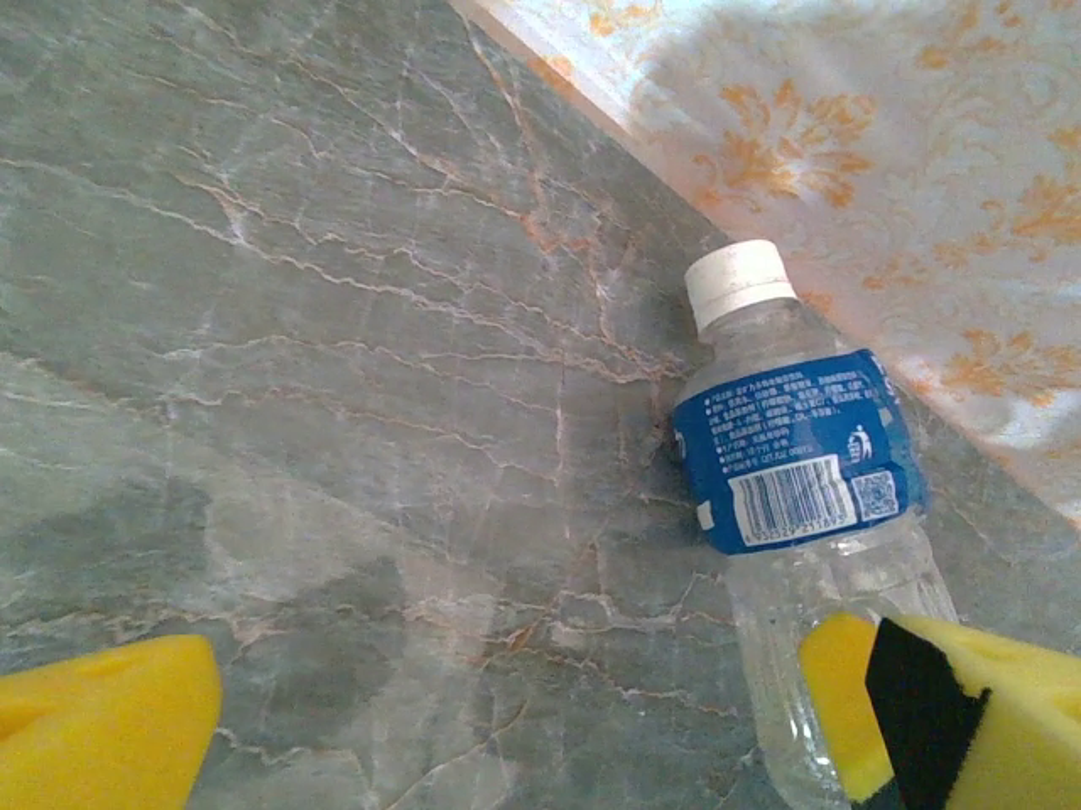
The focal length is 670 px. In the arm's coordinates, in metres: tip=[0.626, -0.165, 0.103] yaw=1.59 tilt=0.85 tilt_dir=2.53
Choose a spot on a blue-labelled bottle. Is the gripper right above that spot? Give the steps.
Blue-labelled bottle: at (796, 456)
Going straight down, the gripper lands at: (360, 610)
Gap right in the picture: about 0.101 m
Gap up in the picture: about 0.037 m
Picture right, in the arm's axes = (cos(yaw), sin(yaw)) = (cos(1.59), sin(1.59)) = (-0.019, 1.000)
Picture up, in the arm's axes = (-sin(yaw), cos(yaw)) = (-1.000, -0.019)
Move = gap right * picture right + gap up * picture up = 0.101 * (-0.019, 1.000) + 0.037 * (-1.000, -0.019) = (-0.039, 0.100) m
New position = tip + move = (0.626, -0.165) + (-0.039, 0.100) = (0.587, -0.065) m
Length of the move = sqrt((-0.039)^2 + 0.100^2) = 0.107 m
Lined up (within 0.02 m)? 0.107 >= 0.02, so no
